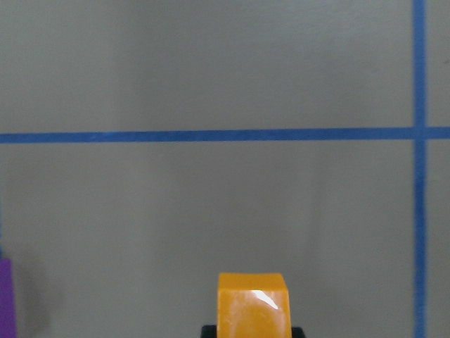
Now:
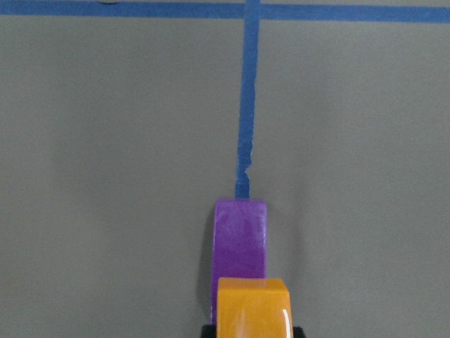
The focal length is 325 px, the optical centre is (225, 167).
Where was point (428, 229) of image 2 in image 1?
[101, 278]
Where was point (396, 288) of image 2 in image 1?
[85, 317]
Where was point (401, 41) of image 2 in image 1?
[74, 153]
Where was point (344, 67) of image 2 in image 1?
[42, 171]
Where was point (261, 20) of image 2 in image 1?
out of view
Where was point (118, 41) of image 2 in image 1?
out of view
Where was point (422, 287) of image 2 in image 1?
[101, 317]
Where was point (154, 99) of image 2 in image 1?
out of view
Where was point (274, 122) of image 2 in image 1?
[4, 209]
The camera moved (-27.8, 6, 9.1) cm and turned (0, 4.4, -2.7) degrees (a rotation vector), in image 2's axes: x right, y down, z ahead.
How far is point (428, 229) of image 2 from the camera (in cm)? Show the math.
In image 1: (101, 278)
Lens distortion: small
Without the rotation = (101, 278) rotated by (0, -4.4, 2.7) degrees = (66, 275)
Parallax in x = 66 − 428 = -362 px
Pixels from centre = 66 − 225 = -159 px
Depth = (focal length × move right − pixels from centre × move ahead) / parallax = (325 × (-27.8) − (-159) × 9.1) / (-362) = (-9035 − (-1446.9)) / (-362) = -7588.1 / (-362) = 21.0 cm
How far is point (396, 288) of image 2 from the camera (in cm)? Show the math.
In image 1: (85, 317)
Lens distortion: small
Without the rotation = (85, 317) rotated by (0, -4.4, 2.7) degrees = (47, 315)
Parallax in x = 47 − 396 = -349 px
Pixels from centre = 47 − 225 = -178 px
Depth = (focal length × move right − pixels from centre × move ahead) / parallax = (325 × (-27.8) − (-178) × 9.1) / (-349) = (-9035 − (-1619.8)) / (-349) = -7415.2 / (-349) = 21.2 cm
